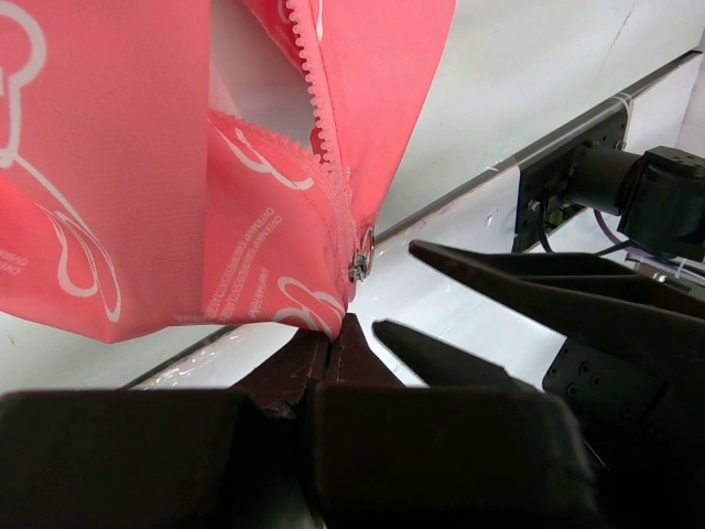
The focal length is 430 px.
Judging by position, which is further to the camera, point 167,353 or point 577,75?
point 577,75

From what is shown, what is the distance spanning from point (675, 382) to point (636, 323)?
17 millimetres

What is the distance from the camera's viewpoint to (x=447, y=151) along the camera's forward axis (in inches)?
13.17

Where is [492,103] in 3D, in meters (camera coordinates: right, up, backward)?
(0.112, 0.132, -0.344)

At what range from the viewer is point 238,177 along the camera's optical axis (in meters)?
0.110

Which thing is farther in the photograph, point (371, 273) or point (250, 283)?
point (371, 273)

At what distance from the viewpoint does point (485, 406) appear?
33mm

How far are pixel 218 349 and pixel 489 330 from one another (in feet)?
1.137

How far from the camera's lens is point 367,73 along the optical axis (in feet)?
0.498

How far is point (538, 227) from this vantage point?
0.464 m

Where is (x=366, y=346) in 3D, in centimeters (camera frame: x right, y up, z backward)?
(0.3, -1.9, -10.5)

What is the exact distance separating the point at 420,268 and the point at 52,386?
267mm

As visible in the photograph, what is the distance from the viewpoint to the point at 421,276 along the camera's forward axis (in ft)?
1.232

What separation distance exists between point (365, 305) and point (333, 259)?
8.62 inches

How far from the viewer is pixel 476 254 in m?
0.160

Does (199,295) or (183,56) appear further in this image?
(199,295)

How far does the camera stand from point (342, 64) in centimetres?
14.3

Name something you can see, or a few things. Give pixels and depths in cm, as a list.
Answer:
- jacket [111,165]: 8.7 cm
